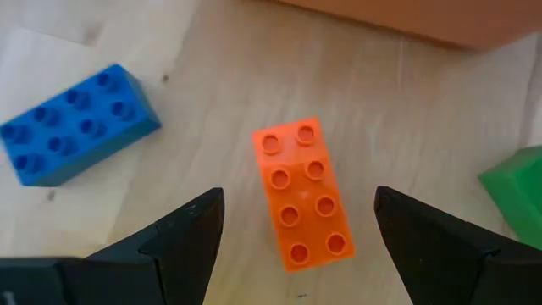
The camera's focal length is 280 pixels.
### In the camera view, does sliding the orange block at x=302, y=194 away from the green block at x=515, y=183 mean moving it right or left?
left

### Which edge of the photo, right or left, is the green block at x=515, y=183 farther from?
left

